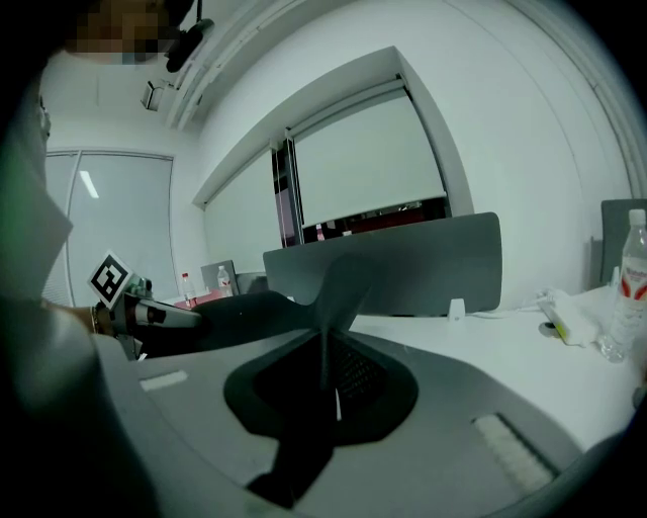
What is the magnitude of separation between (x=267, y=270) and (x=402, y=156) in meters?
0.755

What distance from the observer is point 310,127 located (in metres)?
0.721

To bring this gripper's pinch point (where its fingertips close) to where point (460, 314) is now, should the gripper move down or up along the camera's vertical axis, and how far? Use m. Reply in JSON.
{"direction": "down", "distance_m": 0.087}

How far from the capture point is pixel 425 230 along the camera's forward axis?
31.1 cm

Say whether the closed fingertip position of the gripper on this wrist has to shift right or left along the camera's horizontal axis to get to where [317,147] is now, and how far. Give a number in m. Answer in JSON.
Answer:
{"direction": "left", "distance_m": 0.037}

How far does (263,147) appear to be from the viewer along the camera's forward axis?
2.846 feet

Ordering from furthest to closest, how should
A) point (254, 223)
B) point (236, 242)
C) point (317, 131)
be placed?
point (236, 242) > point (254, 223) > point (317, 131)

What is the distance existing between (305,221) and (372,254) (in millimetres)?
517

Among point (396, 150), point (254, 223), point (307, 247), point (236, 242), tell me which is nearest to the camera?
point (307, 247)

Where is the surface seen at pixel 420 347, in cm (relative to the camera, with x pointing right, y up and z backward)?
(19.5, -19.1, -25.9)

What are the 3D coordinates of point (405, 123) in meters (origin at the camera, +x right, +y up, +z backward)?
(0.346, 0.574, -0.492)

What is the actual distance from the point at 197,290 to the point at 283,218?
1.385 metres

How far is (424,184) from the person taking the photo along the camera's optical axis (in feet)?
1.666

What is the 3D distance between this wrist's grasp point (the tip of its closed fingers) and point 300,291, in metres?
0.456

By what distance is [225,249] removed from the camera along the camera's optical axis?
123.6 centimetres

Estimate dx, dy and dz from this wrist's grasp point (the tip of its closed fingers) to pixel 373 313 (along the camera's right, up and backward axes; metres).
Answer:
(0.143, -0.111, -0.305)

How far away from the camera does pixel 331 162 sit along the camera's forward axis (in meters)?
0.692

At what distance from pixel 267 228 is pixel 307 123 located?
0.669 m

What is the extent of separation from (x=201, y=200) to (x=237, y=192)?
0.778 m

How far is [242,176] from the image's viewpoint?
39.72 inches

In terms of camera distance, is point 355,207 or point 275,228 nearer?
point 355,207

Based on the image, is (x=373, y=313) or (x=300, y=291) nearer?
(x=373, y=313)

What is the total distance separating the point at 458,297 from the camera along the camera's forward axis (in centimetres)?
28.9

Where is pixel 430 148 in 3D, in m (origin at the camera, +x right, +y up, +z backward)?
(0.421, 0.436, -0.468)

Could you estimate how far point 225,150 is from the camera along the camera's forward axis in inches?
33.87

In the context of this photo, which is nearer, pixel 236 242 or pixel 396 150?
pixel 396 150

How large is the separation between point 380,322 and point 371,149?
2.276 ft
